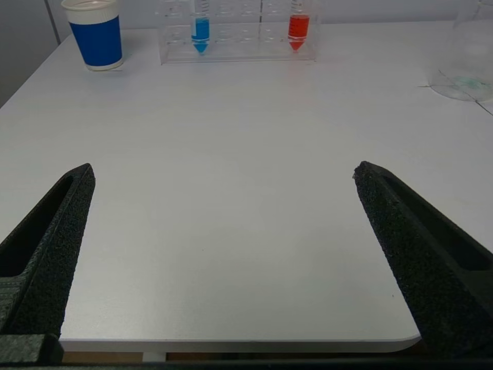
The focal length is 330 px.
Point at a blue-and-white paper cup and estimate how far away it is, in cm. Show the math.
Pixel: (101, 36)
Endpoints: (74, 36), (120, 32)
Size in pixels = √((120 - 74)² + (36 - 32)²) = 46 px
Real size ≈ 6.5 cm
Distance from the camera = focal length × real size / size in pixels = 330 × 6.5 / 46 = 46.6 cm
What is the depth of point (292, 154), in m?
0.34
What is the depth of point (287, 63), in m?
0.49
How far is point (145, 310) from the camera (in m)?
0.22
